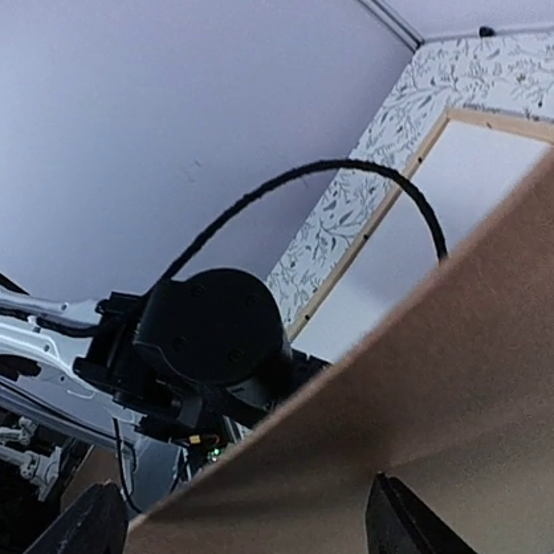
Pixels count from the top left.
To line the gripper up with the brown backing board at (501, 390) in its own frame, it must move 27 mm up.
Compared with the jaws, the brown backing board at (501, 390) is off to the right.
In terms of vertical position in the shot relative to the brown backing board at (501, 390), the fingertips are further down.
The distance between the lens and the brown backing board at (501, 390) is 87 mm.
